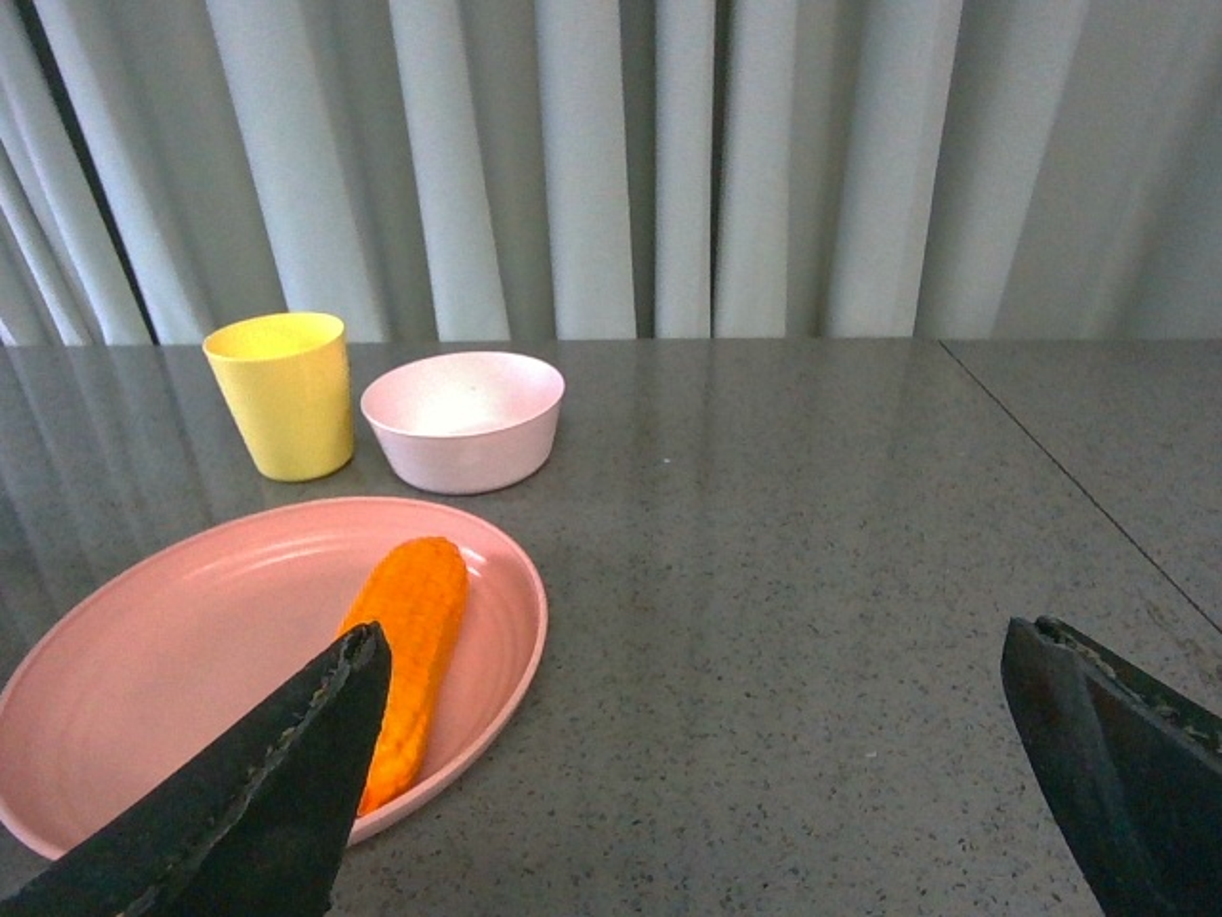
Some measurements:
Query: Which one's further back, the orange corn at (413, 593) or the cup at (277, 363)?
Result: The cup is deeper.
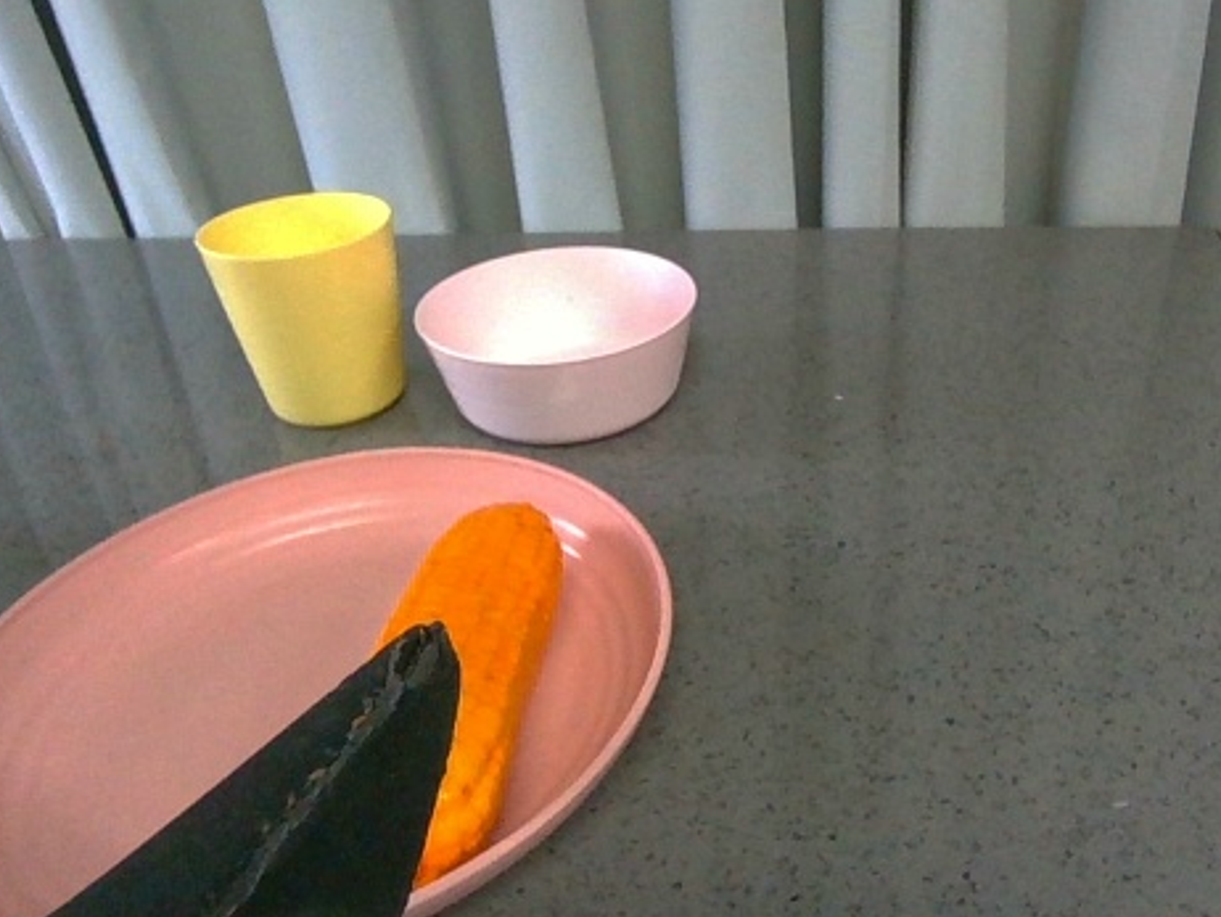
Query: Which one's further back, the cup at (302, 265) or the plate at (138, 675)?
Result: The cup is deeper.
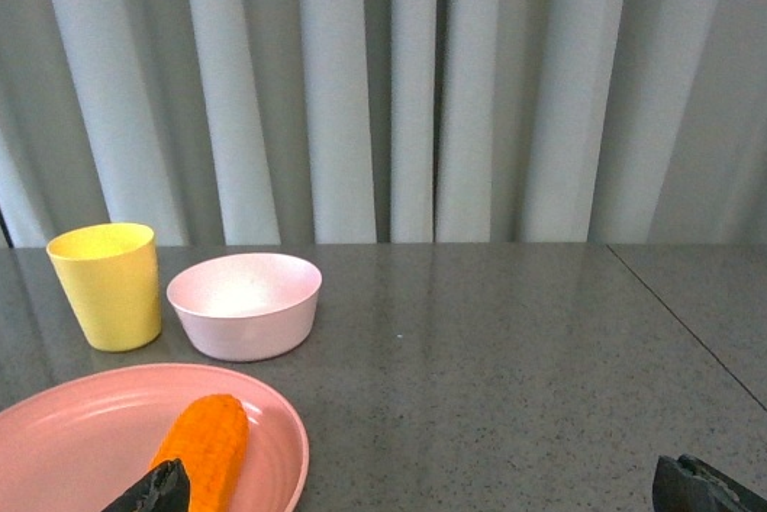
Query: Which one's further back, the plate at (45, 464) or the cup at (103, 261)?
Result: The cup is deeper.
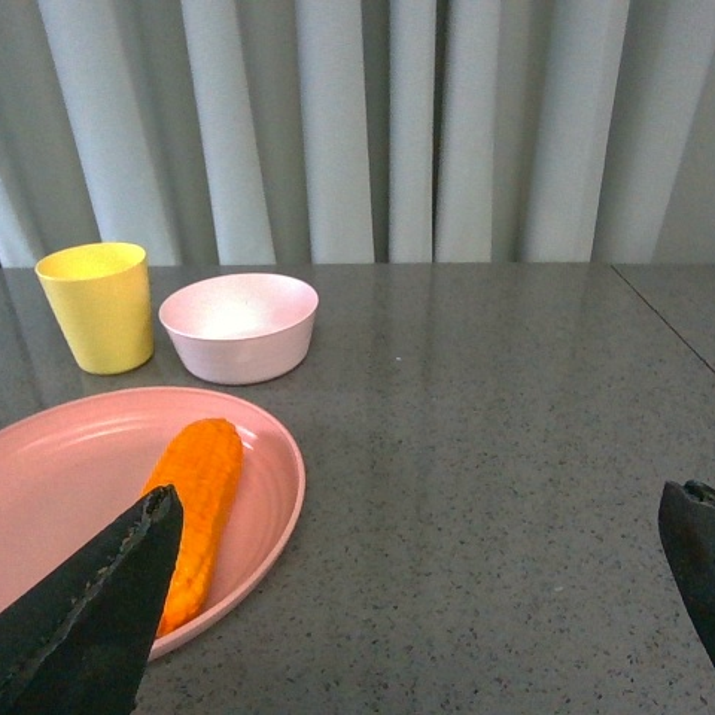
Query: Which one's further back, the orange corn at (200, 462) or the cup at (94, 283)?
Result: The cup is deeper.
